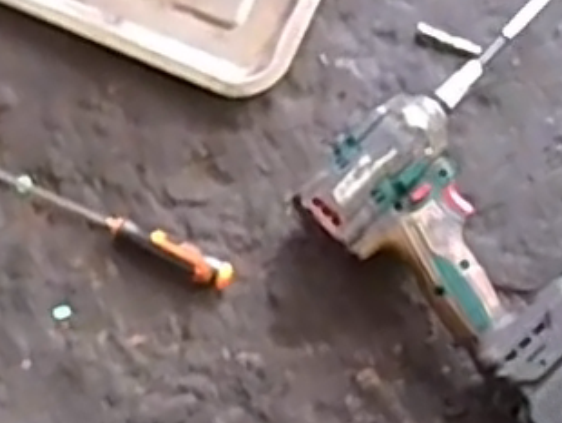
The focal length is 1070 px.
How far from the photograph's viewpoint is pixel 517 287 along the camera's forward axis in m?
0.76

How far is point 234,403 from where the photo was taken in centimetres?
76.9

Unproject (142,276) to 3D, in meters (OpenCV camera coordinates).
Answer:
(-0.100, 0.047, 0.793)

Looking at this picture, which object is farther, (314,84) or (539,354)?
(314,84)

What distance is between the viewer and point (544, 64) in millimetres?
782

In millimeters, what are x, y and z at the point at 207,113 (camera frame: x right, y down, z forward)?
(-55, -74, 807)

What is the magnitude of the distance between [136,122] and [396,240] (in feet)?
0.72

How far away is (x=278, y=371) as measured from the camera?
769 mm

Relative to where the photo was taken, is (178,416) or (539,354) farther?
(178,416)

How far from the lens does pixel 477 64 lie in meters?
0.75

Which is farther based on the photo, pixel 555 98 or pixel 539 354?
pixel 555 98

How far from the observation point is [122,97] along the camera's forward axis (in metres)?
0.81

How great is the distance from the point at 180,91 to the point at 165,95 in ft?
0.04

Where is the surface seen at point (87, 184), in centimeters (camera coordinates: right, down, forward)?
(-14.3, -2.1, 80.7)

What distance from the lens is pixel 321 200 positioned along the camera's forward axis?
71.9 cm

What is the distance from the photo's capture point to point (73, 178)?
80.9 centimetres

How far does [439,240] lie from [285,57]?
18.1 centimetres

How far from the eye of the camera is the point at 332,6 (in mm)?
799

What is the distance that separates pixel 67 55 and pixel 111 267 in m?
0.16

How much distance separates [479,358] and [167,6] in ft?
1.14

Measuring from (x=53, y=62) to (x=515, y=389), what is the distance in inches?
16.32
